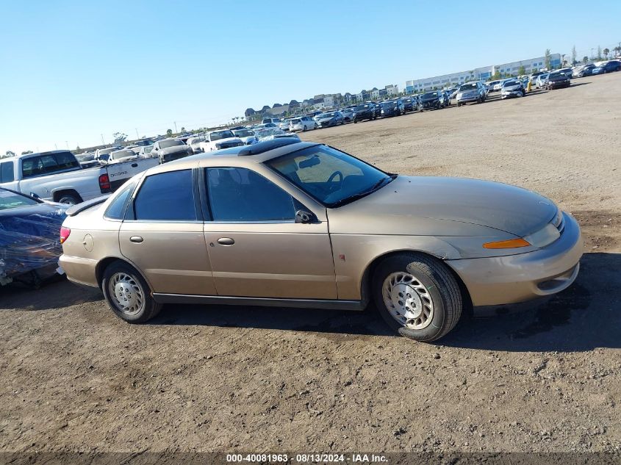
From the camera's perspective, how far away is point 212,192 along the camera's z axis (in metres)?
4.88

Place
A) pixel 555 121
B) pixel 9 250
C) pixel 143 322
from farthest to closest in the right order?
pixel 555 121 > pixel 9 250 > pixel 143 322

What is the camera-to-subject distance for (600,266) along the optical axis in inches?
195

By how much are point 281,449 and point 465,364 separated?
1480 mm

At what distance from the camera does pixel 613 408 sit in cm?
301

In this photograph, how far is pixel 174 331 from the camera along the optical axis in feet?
17.1

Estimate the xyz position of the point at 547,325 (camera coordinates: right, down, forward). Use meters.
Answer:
(1.88, 0.74, 4.06)

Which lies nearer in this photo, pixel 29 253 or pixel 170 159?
pixel 29 253

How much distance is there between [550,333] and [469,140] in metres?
14.7

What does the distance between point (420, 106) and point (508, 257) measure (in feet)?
159

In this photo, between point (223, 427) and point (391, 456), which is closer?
point (391, 456)

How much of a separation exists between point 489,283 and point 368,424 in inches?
53.5

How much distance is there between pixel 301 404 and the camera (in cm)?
360

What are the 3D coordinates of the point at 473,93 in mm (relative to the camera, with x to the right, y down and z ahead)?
(14398, -12258, 45188)

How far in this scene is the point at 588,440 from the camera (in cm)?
280

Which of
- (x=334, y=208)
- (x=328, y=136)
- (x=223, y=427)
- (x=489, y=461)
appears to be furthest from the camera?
(x=328, y=136)

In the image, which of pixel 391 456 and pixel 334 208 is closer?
pixel 391 456

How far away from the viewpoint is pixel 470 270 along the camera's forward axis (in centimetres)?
375

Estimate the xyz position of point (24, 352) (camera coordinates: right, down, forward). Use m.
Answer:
(-2.94, 1.24, 5.27)

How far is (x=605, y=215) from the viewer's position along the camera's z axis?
6.70 metres

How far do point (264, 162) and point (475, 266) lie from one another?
2.07 metres

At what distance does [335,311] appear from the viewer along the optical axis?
16.8 feet

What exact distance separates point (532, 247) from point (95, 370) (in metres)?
3.86
